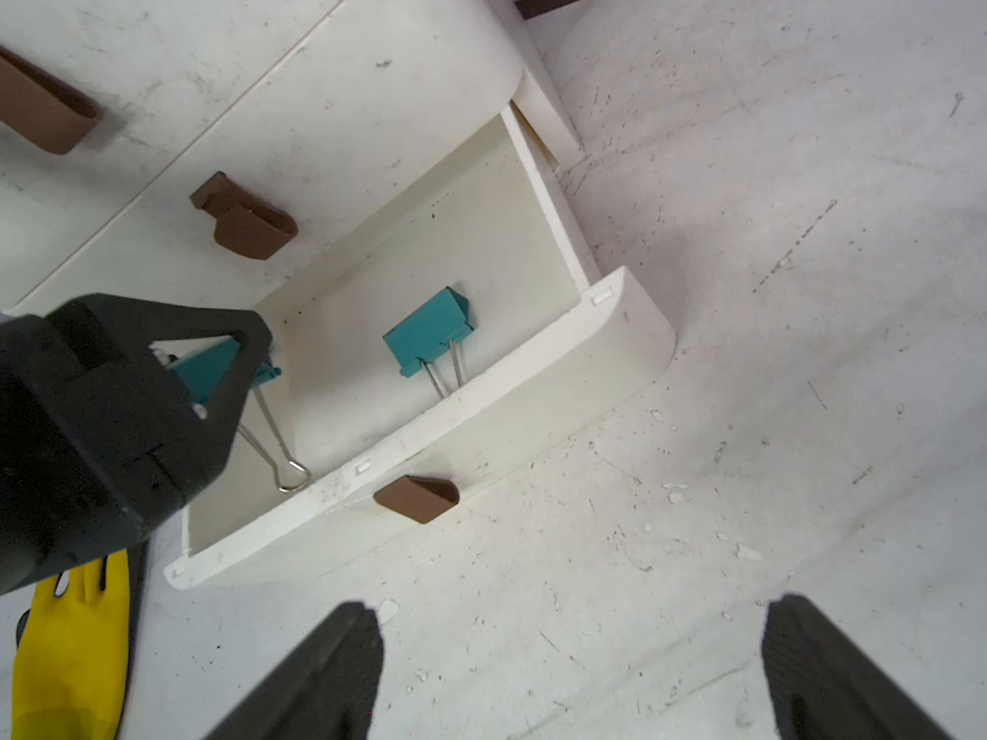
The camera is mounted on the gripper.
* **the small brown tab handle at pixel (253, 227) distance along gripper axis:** 16.7 centimetres
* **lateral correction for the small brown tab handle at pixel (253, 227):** left
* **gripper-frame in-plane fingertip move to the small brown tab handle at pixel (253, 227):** left: 14.5 centimetres, up: 2.5 centimetres
